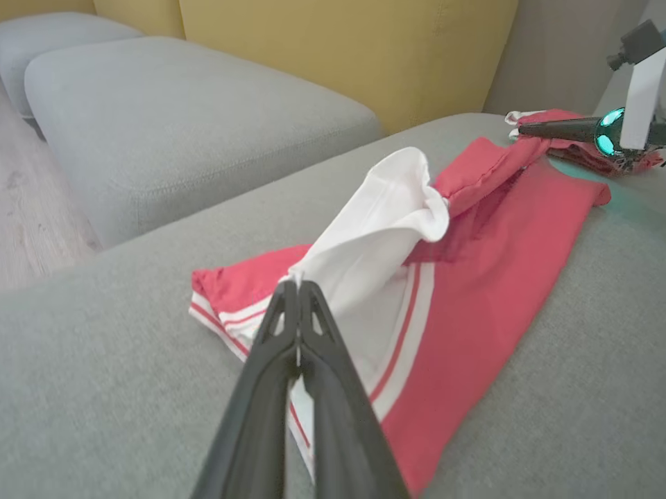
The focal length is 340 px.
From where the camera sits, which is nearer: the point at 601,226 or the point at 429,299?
the point at 429,299

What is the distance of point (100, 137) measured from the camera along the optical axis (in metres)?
0.531

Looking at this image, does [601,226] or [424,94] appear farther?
[424,94]

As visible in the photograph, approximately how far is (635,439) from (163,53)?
3.812ft

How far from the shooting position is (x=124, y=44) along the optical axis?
982 millimetres

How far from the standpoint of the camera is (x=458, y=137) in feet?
1.716

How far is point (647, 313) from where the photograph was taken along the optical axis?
278 millimetres

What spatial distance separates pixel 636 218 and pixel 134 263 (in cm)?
50.6

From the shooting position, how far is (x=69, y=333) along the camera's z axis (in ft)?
0.708

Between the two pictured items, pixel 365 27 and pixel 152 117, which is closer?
pixel 152 117

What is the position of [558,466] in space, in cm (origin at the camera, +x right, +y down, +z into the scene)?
(12.1, 11.7, 18.4)

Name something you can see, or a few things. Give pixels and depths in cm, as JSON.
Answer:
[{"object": "yellow backrest", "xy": [337, 48], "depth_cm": 78.2}, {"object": "garment", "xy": [476, 278], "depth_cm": 25.5}]

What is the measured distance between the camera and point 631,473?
7.40 inches

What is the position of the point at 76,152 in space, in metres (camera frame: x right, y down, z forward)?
(-0.449, -0.172, 0.548)

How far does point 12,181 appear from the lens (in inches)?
40.34

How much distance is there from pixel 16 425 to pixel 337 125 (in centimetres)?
60.5

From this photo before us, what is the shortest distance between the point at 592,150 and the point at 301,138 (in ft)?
1.320

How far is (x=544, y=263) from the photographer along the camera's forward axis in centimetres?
28.5
